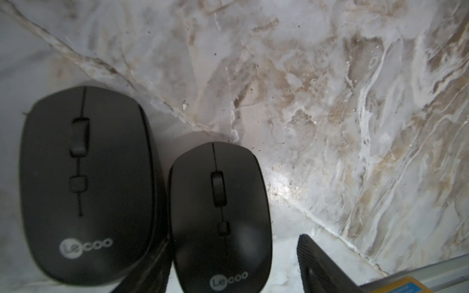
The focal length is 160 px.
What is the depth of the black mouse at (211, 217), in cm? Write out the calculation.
True span ≈ 5.5 cm
Edge pixels: (170, 220), (269, 215)
Span in the image = √((269 - 170)² + (220 - 215)²) = 99 px
Depth = focal length · true span / span in the image = 160 · 5.5 / 99 = 8.9 cm
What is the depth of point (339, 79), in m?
0.116
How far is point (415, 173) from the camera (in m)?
0.141
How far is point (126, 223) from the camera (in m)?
0.075
